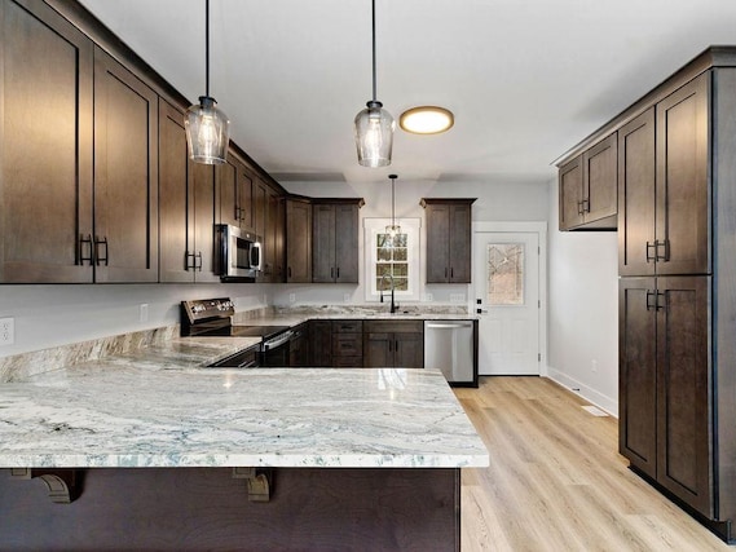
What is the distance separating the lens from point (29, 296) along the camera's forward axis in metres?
1.91

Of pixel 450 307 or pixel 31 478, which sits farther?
pixel 450 307

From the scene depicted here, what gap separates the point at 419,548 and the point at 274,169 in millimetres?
4417

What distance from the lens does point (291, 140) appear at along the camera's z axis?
12.6ft

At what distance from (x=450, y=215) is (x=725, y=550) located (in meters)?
3.92

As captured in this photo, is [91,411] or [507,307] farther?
[507,307]

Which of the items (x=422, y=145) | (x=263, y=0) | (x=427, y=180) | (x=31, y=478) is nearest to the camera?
(x=31, y=478)

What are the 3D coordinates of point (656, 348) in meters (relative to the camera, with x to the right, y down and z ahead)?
(1.70, 0.43, 2.43)

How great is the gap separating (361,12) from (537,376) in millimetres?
4867

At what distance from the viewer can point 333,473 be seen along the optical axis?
128 cm

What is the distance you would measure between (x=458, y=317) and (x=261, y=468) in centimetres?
401

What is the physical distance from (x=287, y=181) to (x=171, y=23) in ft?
11.1

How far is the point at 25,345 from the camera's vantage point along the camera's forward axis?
1.88m

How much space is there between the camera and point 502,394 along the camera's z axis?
4.66 meters

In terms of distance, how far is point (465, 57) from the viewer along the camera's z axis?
235cm

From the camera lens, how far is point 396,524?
1.26 metres

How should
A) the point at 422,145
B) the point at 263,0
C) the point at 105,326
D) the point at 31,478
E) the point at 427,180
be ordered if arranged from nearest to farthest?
the point at 31,478
the point at 263,0
the point at 105,326
the point at 422,145
the point at 427,180

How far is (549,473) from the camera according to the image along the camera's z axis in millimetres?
2788

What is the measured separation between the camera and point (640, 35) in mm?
2104

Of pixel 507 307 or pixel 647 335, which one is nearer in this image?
pixel 647 335

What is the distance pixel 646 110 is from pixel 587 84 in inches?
15.3

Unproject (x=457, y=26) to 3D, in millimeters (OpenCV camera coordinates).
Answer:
(439, -1223, 2066)

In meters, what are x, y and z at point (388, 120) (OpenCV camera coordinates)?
(0.07, -0.52, 1.42)
